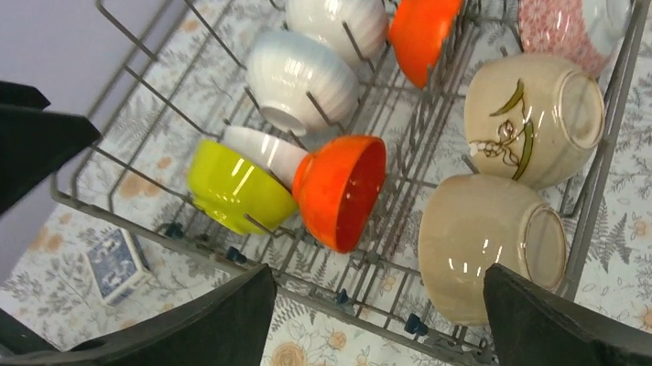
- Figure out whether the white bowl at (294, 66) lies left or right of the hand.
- left
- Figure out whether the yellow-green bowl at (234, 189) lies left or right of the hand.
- left
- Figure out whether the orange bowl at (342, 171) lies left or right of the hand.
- left
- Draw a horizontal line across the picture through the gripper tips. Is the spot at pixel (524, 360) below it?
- yes
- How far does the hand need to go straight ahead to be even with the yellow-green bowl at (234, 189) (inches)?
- around 6.3 in
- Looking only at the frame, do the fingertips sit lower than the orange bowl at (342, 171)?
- yes
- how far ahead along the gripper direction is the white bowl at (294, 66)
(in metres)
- around 0.265 m
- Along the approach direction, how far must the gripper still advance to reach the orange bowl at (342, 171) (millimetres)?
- around 153 mm
